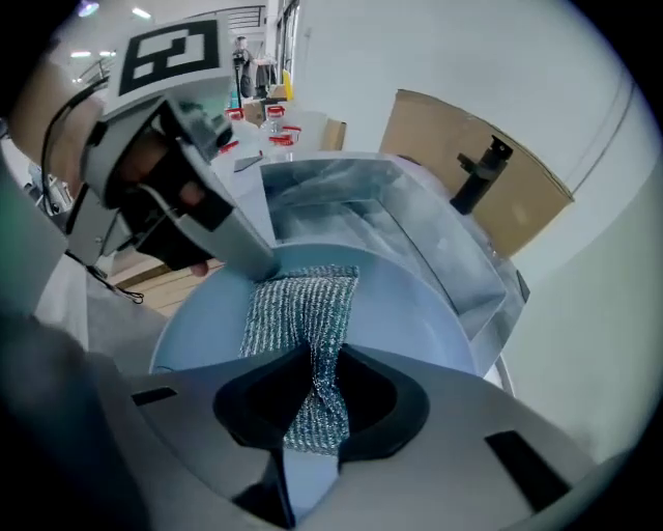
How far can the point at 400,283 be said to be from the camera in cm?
13.4

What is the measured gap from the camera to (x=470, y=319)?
0.698 feet

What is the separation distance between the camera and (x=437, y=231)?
12.10 inches

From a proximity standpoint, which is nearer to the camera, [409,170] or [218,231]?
[218,231]

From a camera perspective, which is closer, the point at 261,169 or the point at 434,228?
the point at 261,169

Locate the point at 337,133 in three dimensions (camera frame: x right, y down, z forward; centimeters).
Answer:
(3.7, -77.9, 75.4)

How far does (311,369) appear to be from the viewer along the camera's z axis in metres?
0.094

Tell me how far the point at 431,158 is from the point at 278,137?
2.276 ft

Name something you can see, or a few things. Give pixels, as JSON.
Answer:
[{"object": "silvery mesh scrubber", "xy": [300, 306]}]

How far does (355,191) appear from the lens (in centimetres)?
41.4

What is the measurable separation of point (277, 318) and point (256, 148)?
119.2 cm

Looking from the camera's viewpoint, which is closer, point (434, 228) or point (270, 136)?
point (434, 228)

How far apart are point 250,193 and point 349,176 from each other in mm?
258

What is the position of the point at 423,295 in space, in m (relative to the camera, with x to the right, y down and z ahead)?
(0.082, 0.025, 0.127)

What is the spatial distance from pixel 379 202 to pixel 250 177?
37.5cm

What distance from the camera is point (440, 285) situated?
12.96 inches

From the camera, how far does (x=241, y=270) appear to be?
0.095 metres

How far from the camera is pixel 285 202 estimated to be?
36.5 cm
